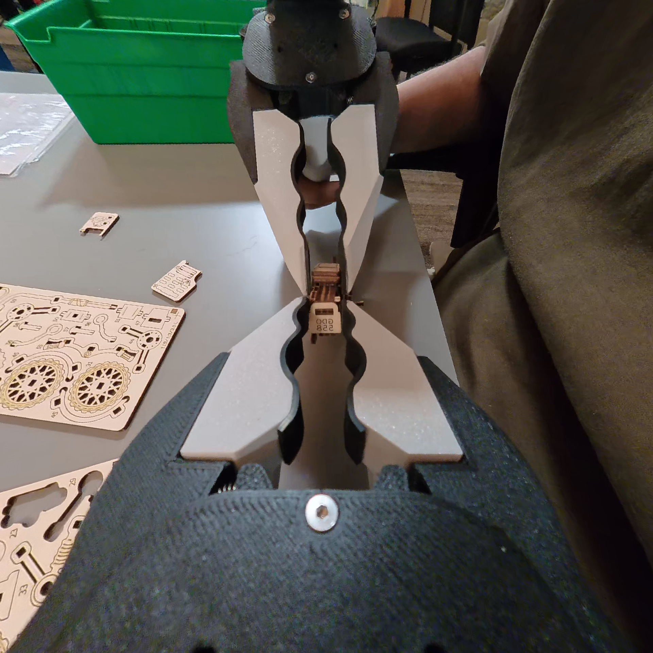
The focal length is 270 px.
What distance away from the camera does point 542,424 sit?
15.7cm

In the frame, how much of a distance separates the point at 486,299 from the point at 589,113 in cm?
12.2

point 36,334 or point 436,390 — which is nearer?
point 436,390

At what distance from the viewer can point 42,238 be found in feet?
0.80

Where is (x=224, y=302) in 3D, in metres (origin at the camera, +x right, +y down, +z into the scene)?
(-0.081, -0.019, 0.218)

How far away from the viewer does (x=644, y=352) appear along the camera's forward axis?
0.11 meters

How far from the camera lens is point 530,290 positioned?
164 millimetres

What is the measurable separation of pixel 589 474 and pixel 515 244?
13.9cm

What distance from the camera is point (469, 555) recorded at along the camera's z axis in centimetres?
4.5

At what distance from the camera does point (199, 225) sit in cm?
26.7

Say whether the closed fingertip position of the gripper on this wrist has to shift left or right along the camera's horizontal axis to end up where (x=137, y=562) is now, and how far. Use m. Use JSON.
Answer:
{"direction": "left", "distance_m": 0.030}

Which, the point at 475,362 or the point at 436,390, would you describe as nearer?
the point at 436,390

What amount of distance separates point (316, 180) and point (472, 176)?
0.811 feet

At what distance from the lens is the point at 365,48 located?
0.15 meters

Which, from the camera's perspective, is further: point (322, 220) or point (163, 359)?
point (322, 220)

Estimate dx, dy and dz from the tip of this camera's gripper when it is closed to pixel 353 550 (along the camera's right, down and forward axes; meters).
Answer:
(0.005, 0.052, -0.107)

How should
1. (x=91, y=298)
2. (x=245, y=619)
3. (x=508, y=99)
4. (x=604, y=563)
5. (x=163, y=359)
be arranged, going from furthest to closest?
(x=508, y=99) → (x=91, y=298) → (x=163, y=359) → (x=604, y=563) → (x=245, y=619)

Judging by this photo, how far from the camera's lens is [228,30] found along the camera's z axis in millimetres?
403

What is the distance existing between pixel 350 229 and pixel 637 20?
177 millimetres

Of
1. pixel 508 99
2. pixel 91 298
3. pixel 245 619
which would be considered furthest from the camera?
pixel 508 99

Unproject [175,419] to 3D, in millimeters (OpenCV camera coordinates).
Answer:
(-39, 24, 72)

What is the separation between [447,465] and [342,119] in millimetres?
167

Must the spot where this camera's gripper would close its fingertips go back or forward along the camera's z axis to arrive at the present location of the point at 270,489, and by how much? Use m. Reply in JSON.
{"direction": "back", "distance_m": 0.097}

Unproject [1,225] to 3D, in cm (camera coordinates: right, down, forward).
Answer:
(-29.6, -9.2, 24.9)

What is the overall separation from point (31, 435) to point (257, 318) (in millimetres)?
145

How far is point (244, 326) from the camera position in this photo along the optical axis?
0.21 meters

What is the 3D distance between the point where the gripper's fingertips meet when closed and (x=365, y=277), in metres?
0.10
